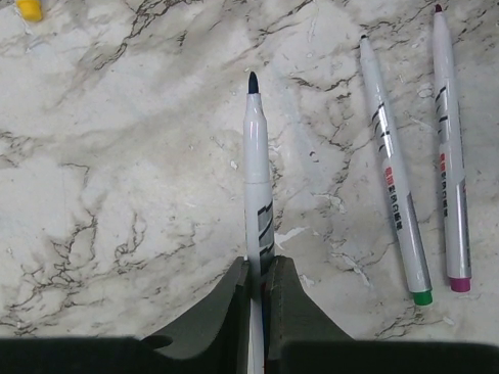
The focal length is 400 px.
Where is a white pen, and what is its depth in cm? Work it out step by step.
Position in the image: (399, 196)
Endpoints: (363, 36), (423, 305)
Size in pixels = sqrt((423 - 363)**2 + (305 - 36)**2) = 276 px
Real size ~ 13.2 cm
Distance = focal length * real size / size in pixels = 400 * 13.2 / 276 = 19.1 cm
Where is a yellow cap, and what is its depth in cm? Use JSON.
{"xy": [29, 6], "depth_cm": 19.5}
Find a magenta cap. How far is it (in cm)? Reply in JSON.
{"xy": [460, 285], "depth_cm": 19.1}
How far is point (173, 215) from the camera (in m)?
0.209
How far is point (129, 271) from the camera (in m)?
0.216
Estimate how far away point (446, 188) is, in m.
0.192
